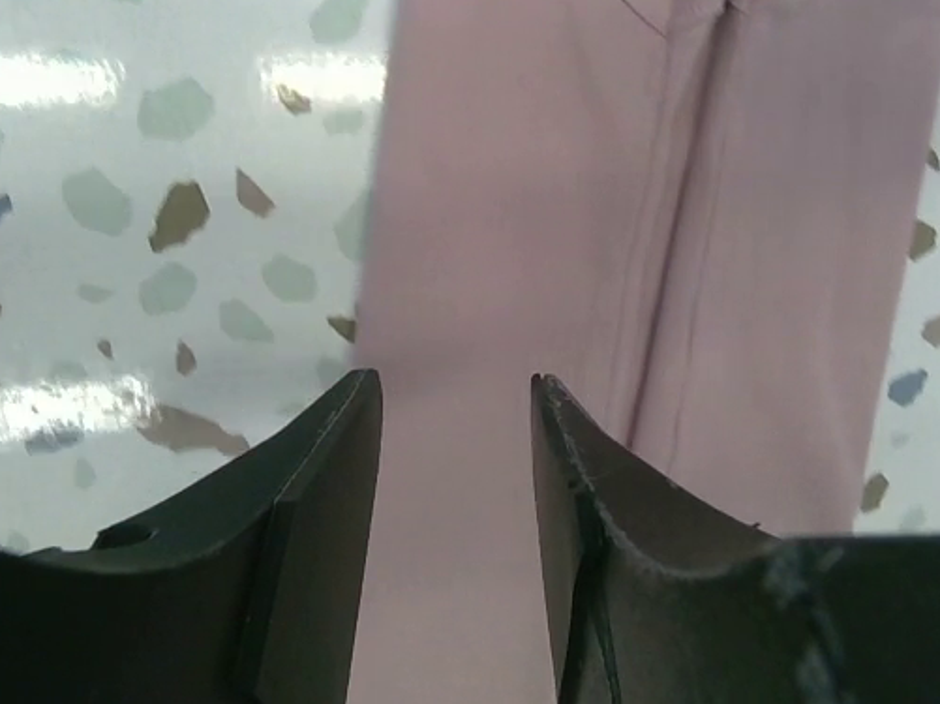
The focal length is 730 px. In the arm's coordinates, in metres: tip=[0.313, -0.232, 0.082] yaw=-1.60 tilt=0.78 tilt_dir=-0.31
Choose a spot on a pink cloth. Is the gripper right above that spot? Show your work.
Pink cloth: at (672, 36)
Spot straight below the gripper: (400, 327)
Error right in the picture ≈ 0.084 m
Error up in the picture ≈ 0.089 m
Picture right, in the arm's axes = (cos(yaw), sin(yaw)) = (cos(-1.60), sin(-1.60)) = (-0.029, -1.000)
Picture up, in the arm's axes = (-sin(yaw), cos(yaw)) = (1.000, -0.029)
Move = error right · picture right + error up · picture up = 0.084 · (-0.029, -1.000) + 0.089 · (1.000, -0.029) = (0.087, -0.087) m
Target = tip + move = (0.313, -0.232) + (0.087, -0.087) = (0.400, -0.319) m
Length of the move = √(0.087² + (-0.087)²) = 0.123 m
Lined up (within 0.02 m)? 0.123 ≥ 0.02, so no
